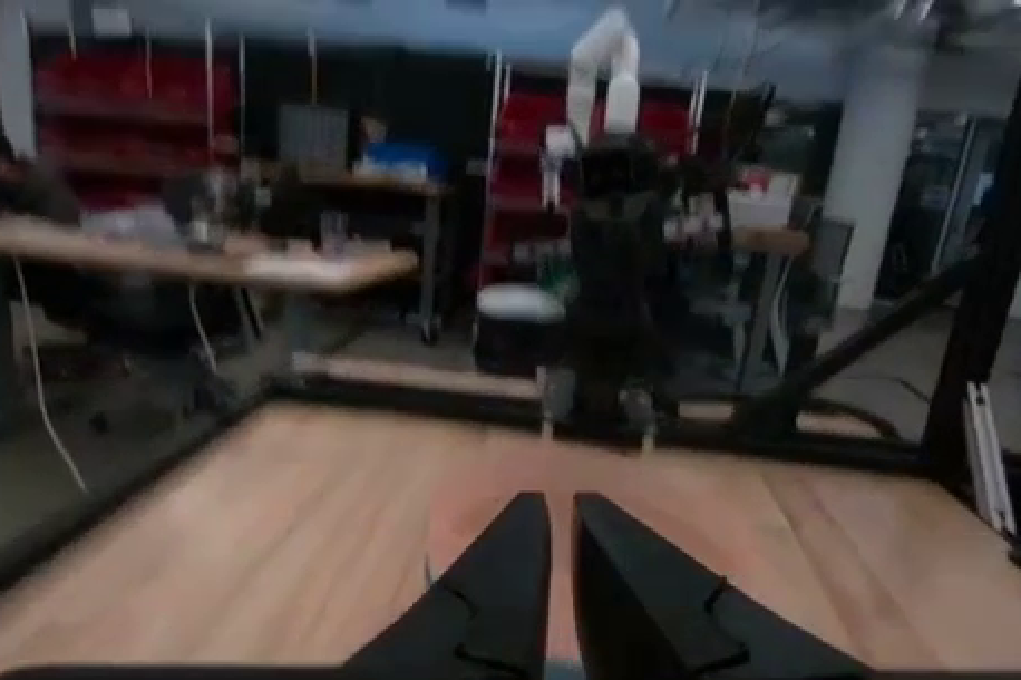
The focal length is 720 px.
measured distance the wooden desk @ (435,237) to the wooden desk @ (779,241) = 206.8 centimeters.
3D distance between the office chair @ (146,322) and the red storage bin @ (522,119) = 227.5 centimeters.
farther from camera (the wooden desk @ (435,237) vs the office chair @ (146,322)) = The wooden desk.
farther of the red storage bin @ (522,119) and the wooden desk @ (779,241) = The red storage bin.
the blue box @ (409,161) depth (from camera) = 384.5 centimeters.
